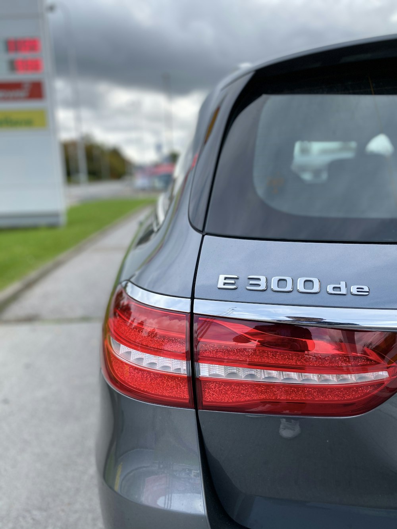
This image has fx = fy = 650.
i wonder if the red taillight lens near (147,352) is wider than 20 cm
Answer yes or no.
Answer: no
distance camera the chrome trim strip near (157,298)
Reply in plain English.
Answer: In camera coordinates, the chrome trim strip near (157,298) has a depth of 110.0 cm.
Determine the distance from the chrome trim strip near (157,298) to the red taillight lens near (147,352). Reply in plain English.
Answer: A string stretched from the chrome trim strip near (157,298) to the red taillight lens near (147,352) would measure 9.3 cm.
